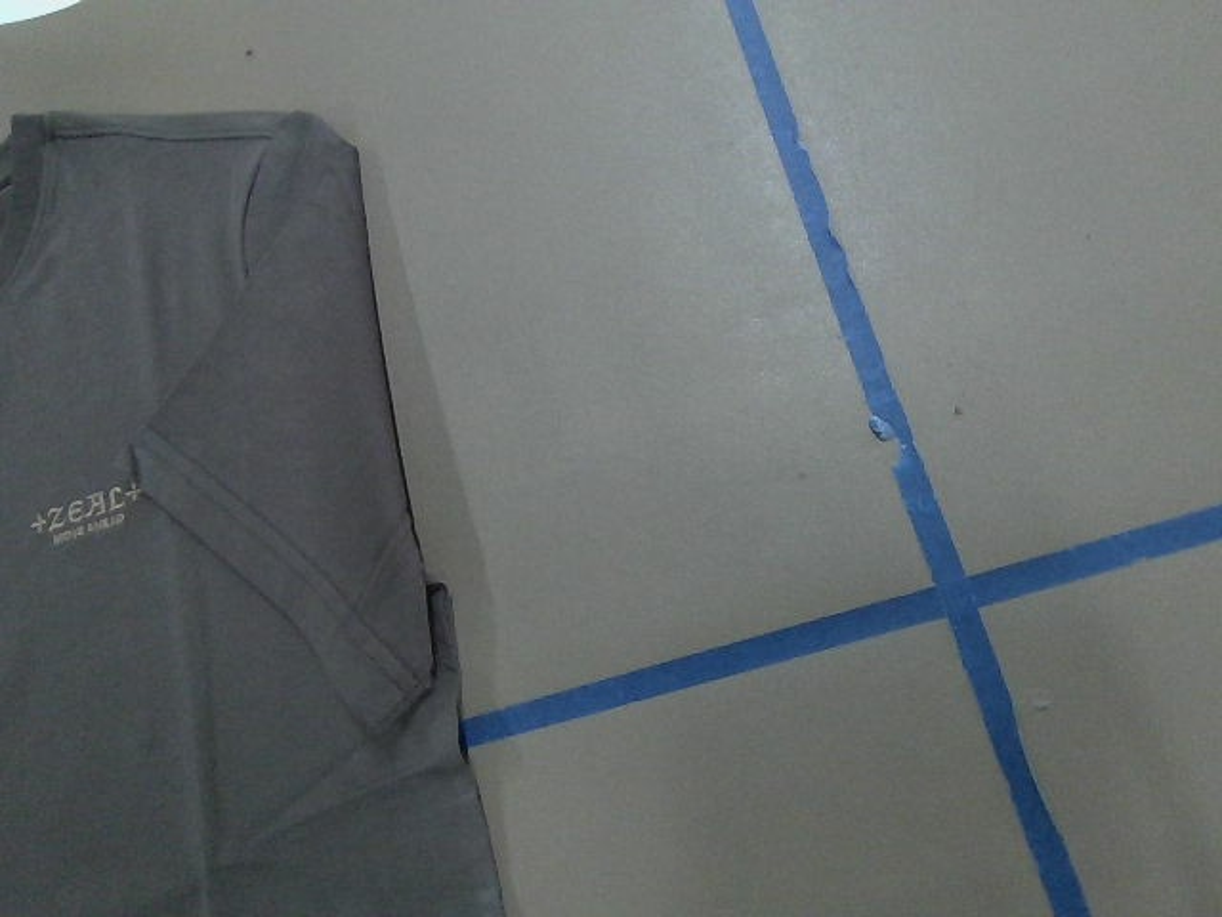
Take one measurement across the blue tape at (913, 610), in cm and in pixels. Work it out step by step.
True size ~ 16.0 cm
Edges: (465, 732), (938, 602)
Apparent size = sqrt((938 - 465)**2 + (732 - 602)**2) = 491 px
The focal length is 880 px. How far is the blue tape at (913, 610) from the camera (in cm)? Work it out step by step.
Distance = focal length * true size / apparent size = 880 * 16.0 / 491 = 28.7 cm
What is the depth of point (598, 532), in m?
0.306
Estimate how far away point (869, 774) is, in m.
0.267
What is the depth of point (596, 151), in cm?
34.7
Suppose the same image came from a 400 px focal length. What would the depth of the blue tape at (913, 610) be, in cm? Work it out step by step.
Distance = focal length * true size / apparent size = 400 * 16.0 / 491 = 13.0 cm
